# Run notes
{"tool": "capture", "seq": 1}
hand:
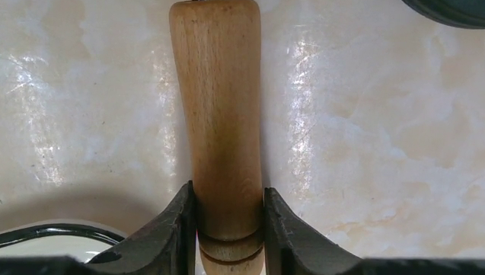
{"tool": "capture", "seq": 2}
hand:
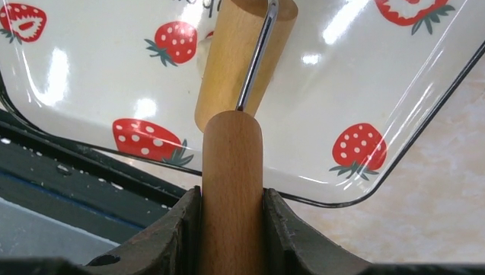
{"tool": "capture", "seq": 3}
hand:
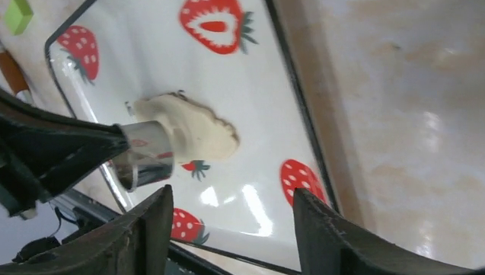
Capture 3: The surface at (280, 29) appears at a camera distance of 18 centimetres.
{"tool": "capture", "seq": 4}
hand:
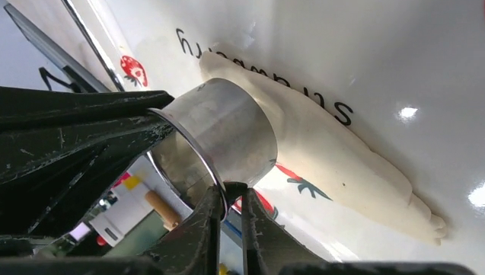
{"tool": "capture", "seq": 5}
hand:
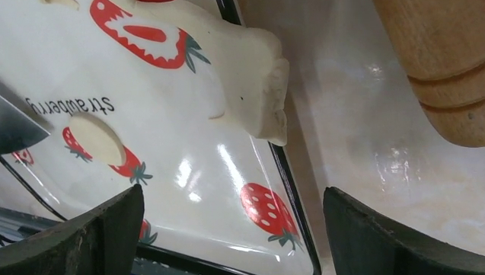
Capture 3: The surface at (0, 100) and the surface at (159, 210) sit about 20 centimetres from each other.
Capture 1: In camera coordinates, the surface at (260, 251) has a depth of 14 centimetres.
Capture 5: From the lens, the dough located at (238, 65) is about 12 centimetres away.
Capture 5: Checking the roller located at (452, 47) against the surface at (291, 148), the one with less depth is the roller located at (452, 47).
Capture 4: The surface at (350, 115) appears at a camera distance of 12 centimetres.
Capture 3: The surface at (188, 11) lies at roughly 24 centimetres from the camera.
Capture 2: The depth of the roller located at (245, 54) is 17 centimetres.
